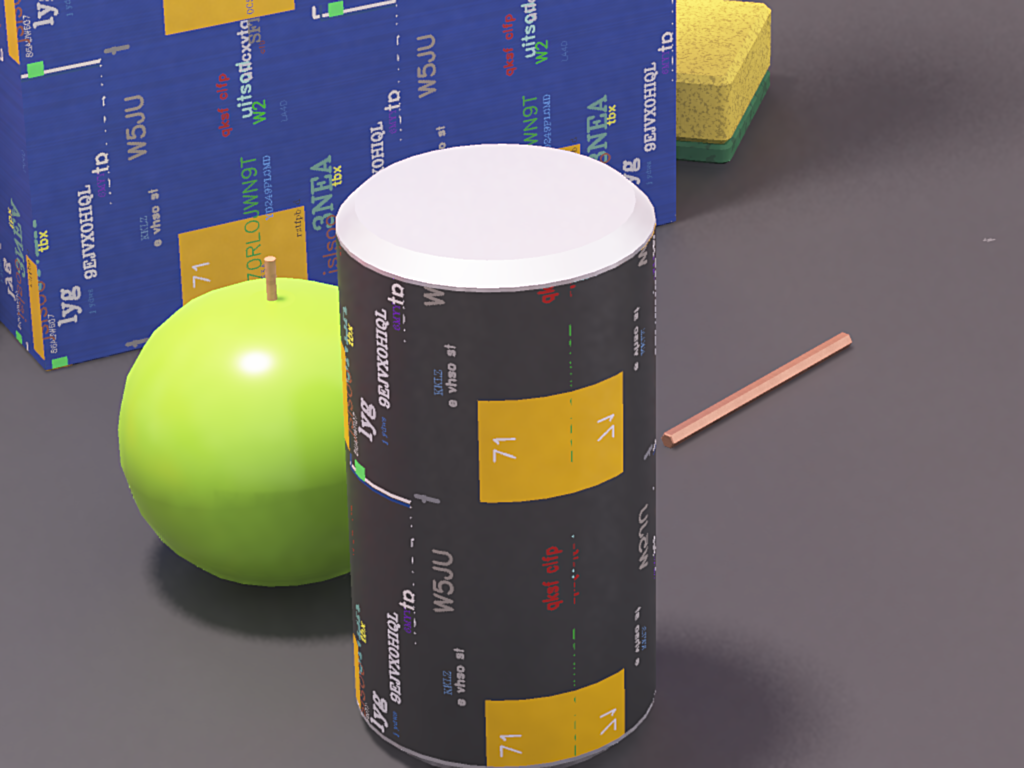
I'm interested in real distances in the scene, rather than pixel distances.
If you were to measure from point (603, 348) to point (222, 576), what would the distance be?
0.472 ft

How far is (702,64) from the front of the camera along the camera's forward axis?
107.9cm

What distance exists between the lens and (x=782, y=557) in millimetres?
879

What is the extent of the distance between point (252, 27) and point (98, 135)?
0.049 meters

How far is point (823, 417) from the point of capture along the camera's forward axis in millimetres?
941

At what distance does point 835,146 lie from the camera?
1092 millimetres

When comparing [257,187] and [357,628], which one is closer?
[357,628]

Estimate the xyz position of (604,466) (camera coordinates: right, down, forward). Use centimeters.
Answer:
(1.9, 1.7, 76.8)

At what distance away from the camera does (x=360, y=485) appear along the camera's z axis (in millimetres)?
781

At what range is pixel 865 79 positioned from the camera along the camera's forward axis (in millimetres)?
1137

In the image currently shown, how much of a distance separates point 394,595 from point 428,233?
0.081m

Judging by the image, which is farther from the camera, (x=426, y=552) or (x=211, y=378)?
(x=211, y=378)

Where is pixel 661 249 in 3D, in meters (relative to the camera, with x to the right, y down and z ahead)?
(0.041, -0.037, 1.032)

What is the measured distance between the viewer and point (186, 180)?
3.174ft

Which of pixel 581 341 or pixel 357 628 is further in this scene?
pixel 357 628

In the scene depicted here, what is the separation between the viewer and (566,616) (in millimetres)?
778

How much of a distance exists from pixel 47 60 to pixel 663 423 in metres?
0.180
